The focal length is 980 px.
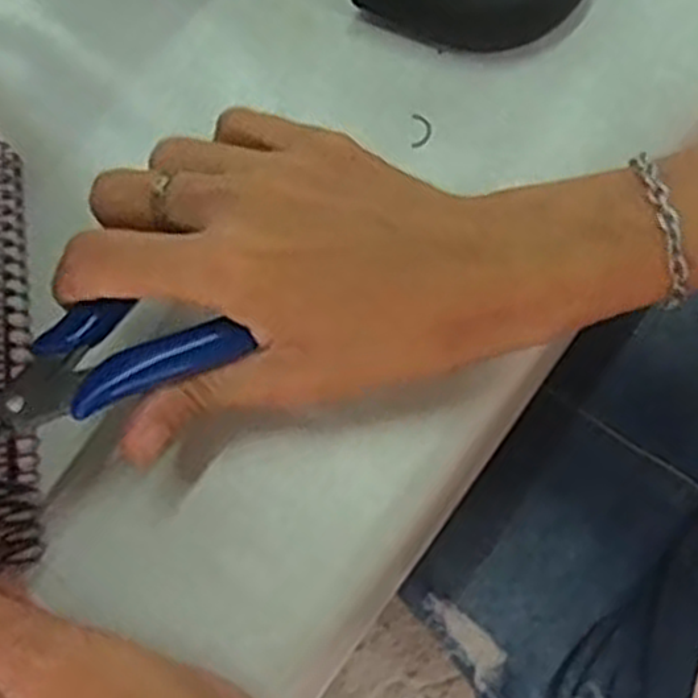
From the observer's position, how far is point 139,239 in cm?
28.8

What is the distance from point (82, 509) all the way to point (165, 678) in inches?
3.45

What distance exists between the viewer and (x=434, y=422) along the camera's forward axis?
348 millimetres

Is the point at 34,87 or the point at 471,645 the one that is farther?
the point at 471,645

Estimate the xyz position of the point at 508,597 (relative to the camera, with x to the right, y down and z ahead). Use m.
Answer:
(0.086, 0.133, 0.523)

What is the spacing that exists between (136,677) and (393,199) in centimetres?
15.6

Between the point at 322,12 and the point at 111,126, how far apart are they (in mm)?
94

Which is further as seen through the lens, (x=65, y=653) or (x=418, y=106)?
(x=418, y=106)

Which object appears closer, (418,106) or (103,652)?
(103,652)

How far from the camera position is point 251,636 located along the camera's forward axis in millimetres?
337

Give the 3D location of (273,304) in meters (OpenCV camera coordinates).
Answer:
(-0.022, -0.013, 0.290)

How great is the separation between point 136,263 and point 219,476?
0.091 meters

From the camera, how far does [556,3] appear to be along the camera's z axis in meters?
0.349

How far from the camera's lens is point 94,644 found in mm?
284

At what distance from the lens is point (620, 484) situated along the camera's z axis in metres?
0.506

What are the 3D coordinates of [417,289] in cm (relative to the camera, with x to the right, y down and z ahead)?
(2.1, -1.8, 29.1)

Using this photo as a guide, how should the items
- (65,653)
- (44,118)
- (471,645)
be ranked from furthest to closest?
(471,645)
(44,118)
(65,653)

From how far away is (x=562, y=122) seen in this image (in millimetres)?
363

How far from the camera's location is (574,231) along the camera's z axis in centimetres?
29.1

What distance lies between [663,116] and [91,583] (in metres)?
0.267

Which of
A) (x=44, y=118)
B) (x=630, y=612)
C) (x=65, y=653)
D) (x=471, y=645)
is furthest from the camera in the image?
(x=471, y=645)

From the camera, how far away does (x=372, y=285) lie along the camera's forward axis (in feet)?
0.951

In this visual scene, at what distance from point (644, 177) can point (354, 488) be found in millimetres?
144
